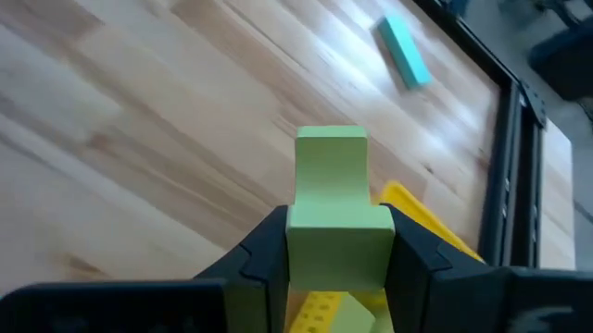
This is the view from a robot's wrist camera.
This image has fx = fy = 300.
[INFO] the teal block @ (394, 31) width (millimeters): 32
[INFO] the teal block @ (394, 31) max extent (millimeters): 92
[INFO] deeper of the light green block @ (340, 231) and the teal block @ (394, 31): teal block
